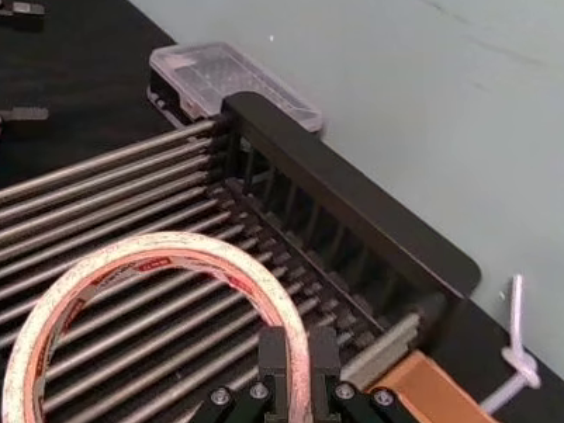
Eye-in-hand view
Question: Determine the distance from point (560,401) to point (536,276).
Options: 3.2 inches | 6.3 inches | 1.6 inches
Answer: 3.2 inches

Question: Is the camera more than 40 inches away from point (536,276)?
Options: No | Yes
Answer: No

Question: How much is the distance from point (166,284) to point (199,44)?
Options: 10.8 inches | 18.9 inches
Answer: 10.8 inches

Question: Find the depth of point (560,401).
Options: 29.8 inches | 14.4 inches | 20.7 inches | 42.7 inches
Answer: 14.4 inches

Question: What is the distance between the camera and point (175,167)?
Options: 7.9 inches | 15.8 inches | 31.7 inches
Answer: 15.8 inches

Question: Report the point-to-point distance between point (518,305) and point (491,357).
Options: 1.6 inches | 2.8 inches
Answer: 1.6 inches

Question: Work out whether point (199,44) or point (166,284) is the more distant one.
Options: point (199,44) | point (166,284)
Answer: point (199,44)

